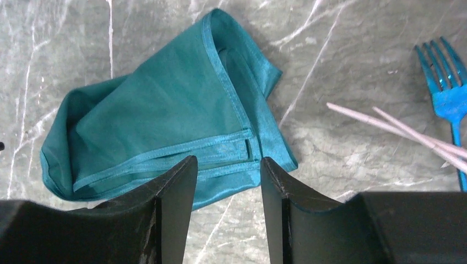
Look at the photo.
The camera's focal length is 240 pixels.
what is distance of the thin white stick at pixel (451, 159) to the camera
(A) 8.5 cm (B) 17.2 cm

B

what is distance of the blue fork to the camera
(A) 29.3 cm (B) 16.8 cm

B

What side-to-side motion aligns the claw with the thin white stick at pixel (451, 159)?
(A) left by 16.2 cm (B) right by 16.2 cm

B

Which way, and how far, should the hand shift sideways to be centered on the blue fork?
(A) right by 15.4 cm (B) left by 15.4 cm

A

